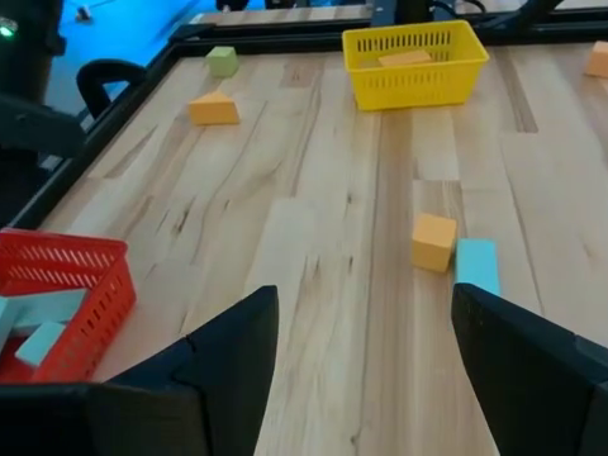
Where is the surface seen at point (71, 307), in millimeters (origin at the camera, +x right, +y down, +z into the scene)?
(-170, 58, 309)

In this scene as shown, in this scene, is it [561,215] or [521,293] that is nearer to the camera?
[521,293]

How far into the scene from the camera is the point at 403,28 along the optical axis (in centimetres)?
50.9

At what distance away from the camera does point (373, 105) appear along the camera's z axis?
47.4cm

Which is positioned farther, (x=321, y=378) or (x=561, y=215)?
(x=561, y=215)

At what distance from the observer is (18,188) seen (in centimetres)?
24.0

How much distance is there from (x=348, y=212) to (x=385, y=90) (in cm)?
17.2

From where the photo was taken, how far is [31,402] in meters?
0.04

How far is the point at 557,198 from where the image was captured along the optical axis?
1.140 feet

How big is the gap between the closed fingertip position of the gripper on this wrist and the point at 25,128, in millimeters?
176

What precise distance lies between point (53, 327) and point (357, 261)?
219 mm

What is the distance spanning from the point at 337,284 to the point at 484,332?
0.760 feet

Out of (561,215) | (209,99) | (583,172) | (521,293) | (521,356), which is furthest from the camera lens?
(209,99)

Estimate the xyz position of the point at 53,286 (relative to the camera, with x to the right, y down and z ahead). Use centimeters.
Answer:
(-20.6, 4.9, 34.8)

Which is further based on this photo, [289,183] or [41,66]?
[289,183]

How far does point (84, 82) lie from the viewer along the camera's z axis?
0.57 meters

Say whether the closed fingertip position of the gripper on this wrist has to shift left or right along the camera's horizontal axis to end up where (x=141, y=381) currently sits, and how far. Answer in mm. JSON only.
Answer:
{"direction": "left", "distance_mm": 40}

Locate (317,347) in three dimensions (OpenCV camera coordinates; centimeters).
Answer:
(1.0, 8.2, 28.1)

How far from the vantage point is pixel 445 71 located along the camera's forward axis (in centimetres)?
43.4

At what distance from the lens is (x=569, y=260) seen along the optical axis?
0.30 m

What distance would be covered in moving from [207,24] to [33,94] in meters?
0.51

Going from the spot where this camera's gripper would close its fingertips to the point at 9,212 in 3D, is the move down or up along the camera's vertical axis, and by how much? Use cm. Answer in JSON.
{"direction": "up", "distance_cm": 2.9}

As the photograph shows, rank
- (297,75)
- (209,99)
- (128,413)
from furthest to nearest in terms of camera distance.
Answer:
1. (297,75)
2. (209,99)
3. (128,413)

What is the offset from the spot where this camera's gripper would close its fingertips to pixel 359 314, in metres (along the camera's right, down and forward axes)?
(0.024, 0.042, 0.185)

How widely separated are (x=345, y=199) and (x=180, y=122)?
256 mm

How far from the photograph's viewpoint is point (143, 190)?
43.0 cm

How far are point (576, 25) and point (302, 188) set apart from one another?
0.46m
